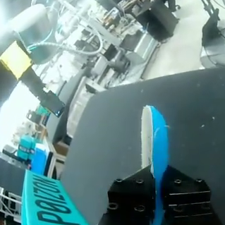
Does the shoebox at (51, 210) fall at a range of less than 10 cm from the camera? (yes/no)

no

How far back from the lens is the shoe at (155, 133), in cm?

Its depth is about 10.0 cm.

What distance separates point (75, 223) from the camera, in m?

About 0.274 m.

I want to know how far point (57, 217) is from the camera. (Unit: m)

Looks like 0.271 m.

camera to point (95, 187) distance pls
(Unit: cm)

Looks like 32.7 cm.

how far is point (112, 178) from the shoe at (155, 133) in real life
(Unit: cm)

Approximately 22.6 cm.

